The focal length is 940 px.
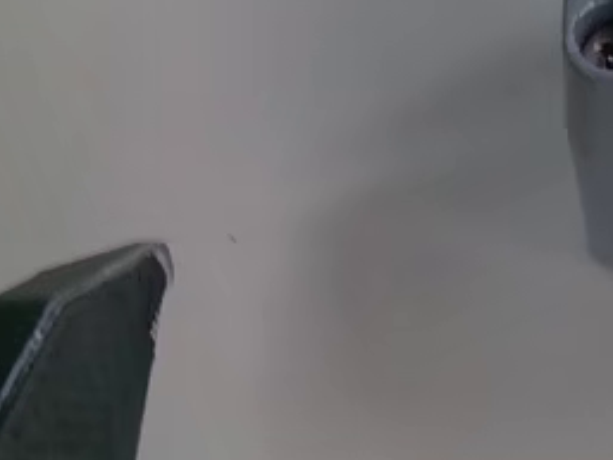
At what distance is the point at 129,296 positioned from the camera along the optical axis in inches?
3.62

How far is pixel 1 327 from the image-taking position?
75mm

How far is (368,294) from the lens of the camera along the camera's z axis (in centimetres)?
14.3

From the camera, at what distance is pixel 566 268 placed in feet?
0.438

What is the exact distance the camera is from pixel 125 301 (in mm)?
91

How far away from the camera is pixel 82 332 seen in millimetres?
80

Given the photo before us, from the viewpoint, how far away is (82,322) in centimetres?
8.0
